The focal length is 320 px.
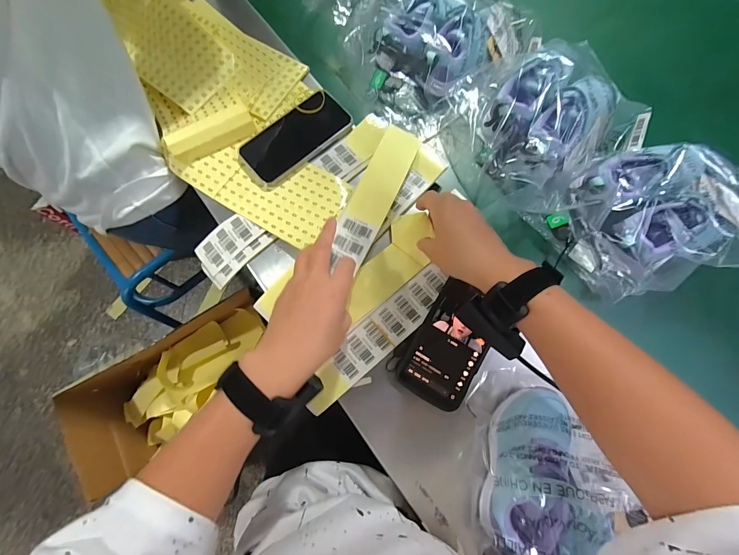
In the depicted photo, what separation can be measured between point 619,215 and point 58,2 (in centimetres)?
69.4

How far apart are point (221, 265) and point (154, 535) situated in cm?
28.7

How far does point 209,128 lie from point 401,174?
0.895ft

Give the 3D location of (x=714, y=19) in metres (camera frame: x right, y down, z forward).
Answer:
(0.578, -0.432, 0.538)

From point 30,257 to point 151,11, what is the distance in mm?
1170

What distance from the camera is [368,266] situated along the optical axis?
41.5cm

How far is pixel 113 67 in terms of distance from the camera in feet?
1.332

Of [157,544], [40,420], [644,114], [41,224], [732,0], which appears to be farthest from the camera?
[41,224]

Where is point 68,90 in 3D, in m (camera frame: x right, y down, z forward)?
(-0.353, -0.220, 0.377)

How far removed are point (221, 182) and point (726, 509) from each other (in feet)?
1.814

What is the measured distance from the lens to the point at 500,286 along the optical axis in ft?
0.924

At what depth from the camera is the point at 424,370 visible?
1.244ft

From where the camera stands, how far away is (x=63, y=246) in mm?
1142

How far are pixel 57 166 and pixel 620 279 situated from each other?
2.355 ft

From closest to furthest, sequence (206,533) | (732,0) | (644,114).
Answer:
(206,533)
(644,114)
(732,0)

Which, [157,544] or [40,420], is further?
[40,420]

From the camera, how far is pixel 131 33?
0.471m

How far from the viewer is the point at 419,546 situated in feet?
0.927

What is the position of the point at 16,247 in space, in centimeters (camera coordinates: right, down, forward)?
(-128.2, -10.8, 116.7)

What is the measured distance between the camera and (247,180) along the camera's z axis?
0.453m

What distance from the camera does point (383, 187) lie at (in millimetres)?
418

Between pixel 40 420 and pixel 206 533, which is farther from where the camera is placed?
pixel 40 420

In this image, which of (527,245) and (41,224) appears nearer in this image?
(527,245)
